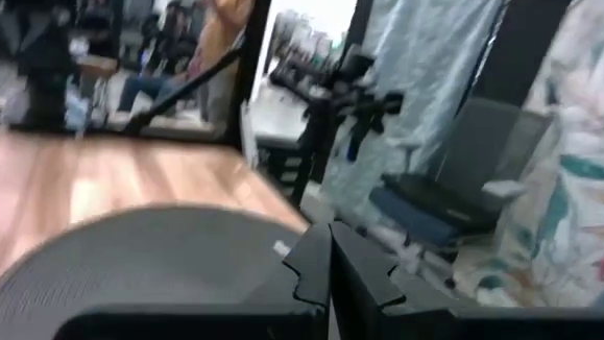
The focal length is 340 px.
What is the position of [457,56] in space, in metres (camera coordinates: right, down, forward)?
(1.068, -0.777, 2.330)

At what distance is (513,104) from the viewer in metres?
2.035

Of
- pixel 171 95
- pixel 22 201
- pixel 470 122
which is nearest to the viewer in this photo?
pixel 22 201

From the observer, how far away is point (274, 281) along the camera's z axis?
65 mm

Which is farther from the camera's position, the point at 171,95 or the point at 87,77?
the point at 171,95

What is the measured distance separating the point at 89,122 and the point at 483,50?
233.0 cm

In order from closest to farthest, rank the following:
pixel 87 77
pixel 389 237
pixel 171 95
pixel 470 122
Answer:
pixel 87 77
pixel 171 95
pixel 470 122
pixel 389 237

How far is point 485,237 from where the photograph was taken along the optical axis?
1820mm

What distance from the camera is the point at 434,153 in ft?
7.285

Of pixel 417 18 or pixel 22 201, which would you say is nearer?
pixel 22 201

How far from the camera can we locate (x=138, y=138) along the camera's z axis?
2.330 feet

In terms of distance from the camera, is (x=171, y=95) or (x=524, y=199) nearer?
(x=171, y=95)

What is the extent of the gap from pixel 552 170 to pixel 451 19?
1267 mm

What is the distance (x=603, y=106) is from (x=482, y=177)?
0.623 m

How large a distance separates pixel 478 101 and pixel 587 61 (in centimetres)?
52.4

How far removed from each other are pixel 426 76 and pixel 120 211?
2.449 meters

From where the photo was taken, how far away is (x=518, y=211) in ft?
5.878

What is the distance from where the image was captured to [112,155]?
1.934 feet

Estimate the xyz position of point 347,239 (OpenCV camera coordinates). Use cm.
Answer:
(1.2, 1.8, 8.8)

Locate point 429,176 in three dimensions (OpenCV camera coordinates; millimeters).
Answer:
(819, 45, 2172)

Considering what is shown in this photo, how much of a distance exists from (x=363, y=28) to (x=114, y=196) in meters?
2.671

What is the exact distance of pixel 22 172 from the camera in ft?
1.516

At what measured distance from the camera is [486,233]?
176.5cm
